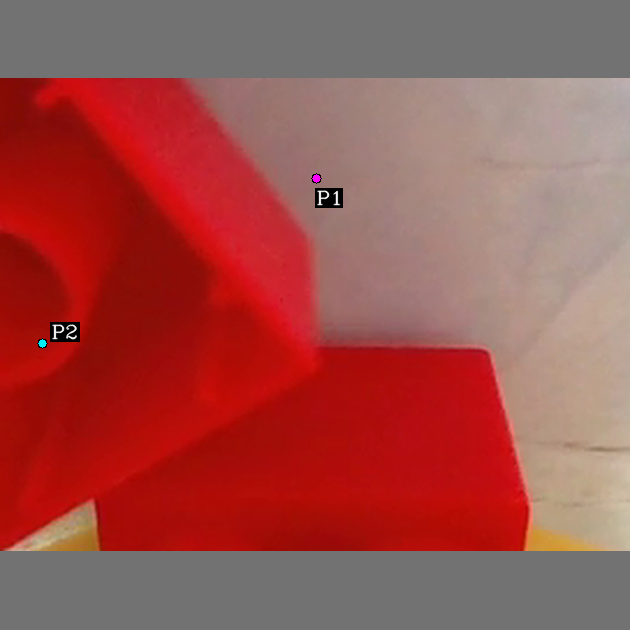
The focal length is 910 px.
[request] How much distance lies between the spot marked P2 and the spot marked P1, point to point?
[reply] around 3 centimetres
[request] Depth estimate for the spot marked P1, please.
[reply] around 8 centimetres
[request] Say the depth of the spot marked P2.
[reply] around 6 centimetres
